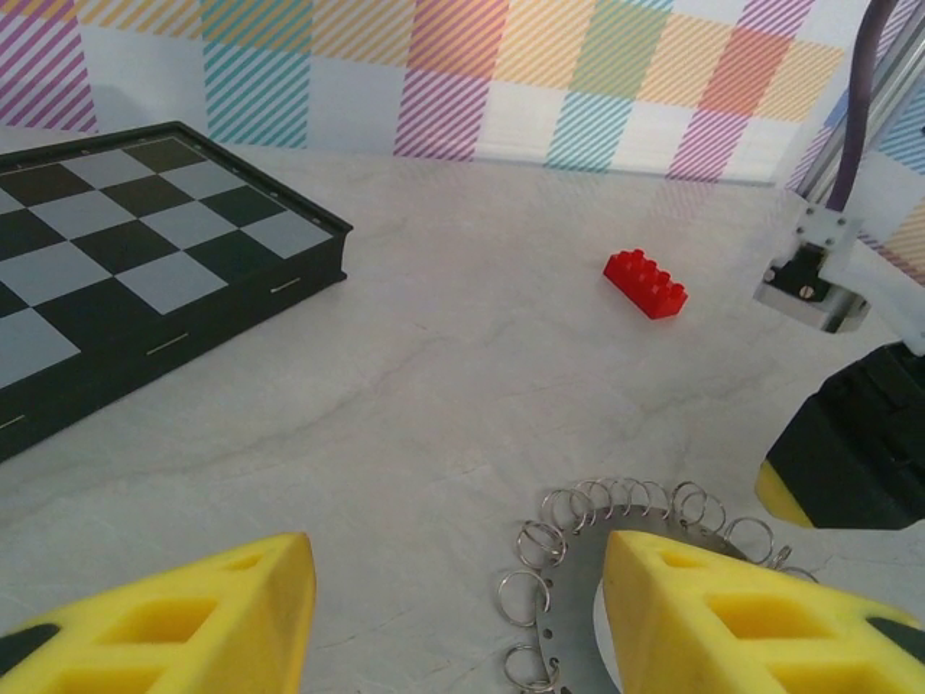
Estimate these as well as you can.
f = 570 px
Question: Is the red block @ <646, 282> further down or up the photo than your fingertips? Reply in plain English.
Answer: In the photo, the red block @ <646, 282> appears further up.

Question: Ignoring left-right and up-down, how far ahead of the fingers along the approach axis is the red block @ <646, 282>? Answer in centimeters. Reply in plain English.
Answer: Projected onto the approach axis, the distance from the fingertips to the red block @ <646, 282> comes to 36.1 cm.

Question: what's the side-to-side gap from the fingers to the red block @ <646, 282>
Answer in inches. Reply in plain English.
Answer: To line the gripper up with the red block @ <646, 282>, it needs to move 6.0 in to the right.

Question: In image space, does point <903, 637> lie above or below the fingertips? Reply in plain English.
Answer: In the picture, point <903, 637> is below the fingertips.

